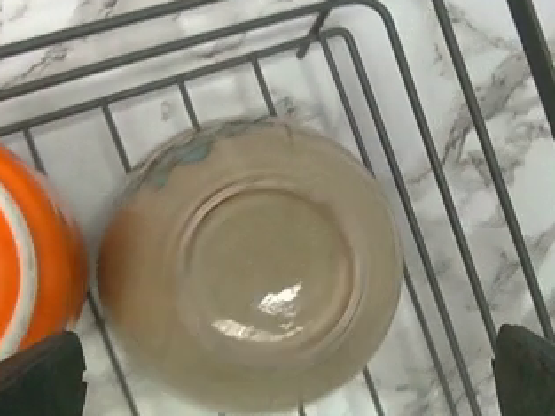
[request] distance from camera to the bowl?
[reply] The camera is 0.20 m from the bowl.
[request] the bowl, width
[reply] About 0.09 m across.
